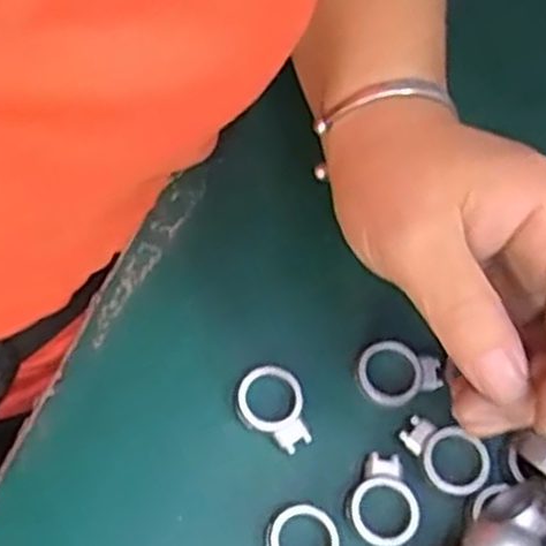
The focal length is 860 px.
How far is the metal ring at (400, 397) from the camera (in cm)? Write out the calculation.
Endpoints: (355, 380), (442, 380)
Actual size ≈ 3.5 cm
Apparent size = 442 − 355 = 87 px
Depth = focal length × actual size / apparent size = 860 × 3.5 / 87 = 34.6 cm
